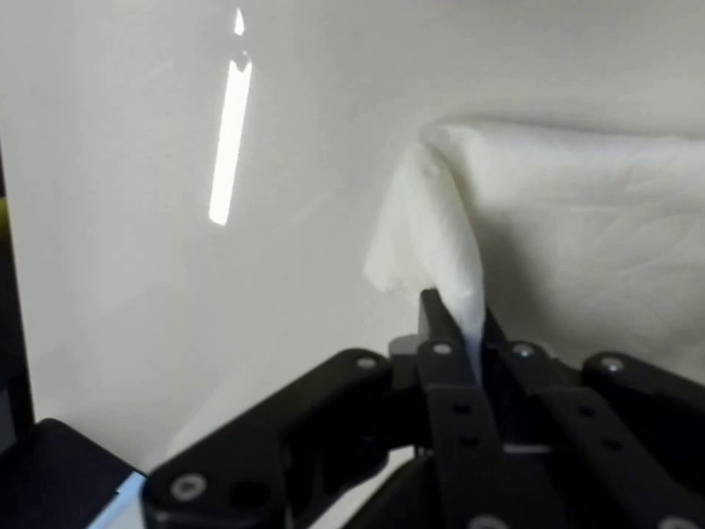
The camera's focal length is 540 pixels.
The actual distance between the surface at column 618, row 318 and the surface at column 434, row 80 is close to 4 inches.
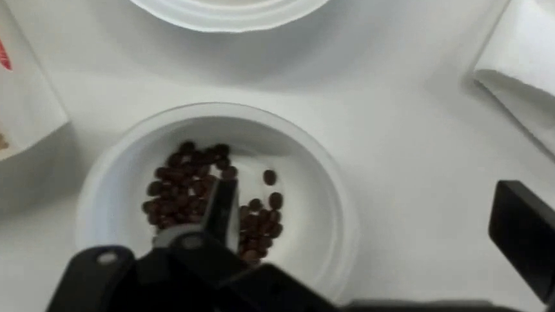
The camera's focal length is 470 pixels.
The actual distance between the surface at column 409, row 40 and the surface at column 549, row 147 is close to 5 inches.
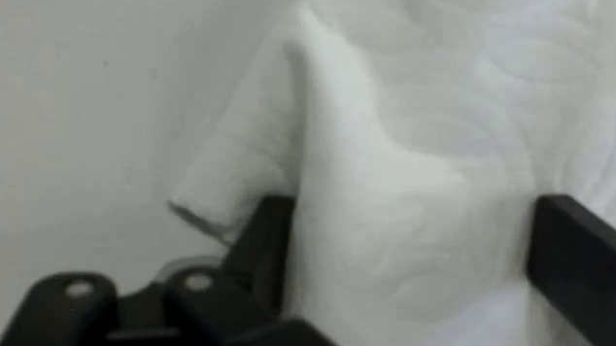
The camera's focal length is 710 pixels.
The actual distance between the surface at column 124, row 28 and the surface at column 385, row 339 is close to 4 inches.
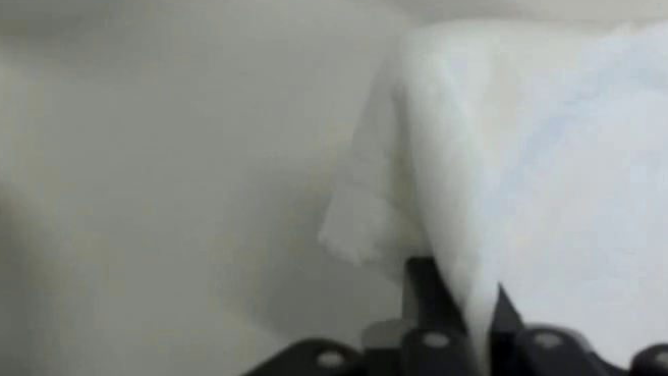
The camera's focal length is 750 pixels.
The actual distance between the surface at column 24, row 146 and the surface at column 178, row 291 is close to 3 inches.
